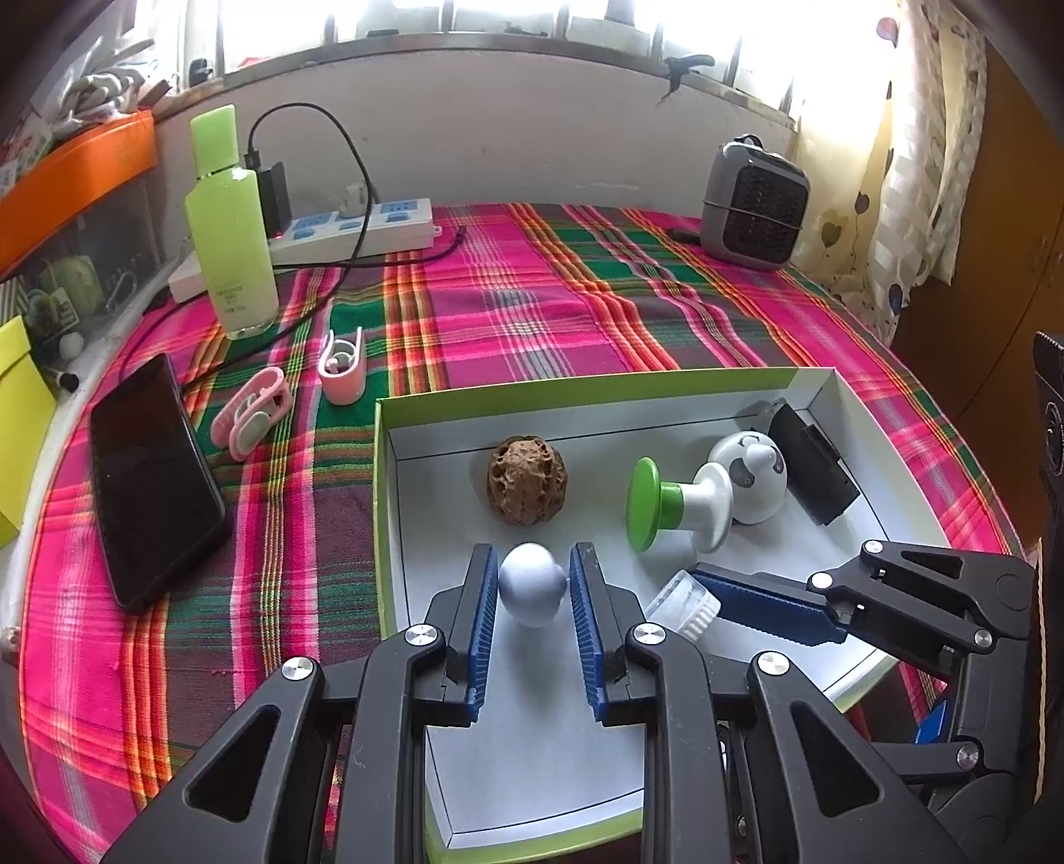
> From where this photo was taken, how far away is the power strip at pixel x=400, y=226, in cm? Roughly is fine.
28cm.
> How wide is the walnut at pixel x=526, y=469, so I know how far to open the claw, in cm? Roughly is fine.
3cm.
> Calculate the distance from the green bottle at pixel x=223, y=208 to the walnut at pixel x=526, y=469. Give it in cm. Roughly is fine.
22cm.
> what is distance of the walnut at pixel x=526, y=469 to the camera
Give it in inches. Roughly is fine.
5in.
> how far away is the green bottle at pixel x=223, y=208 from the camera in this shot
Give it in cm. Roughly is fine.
15cm.
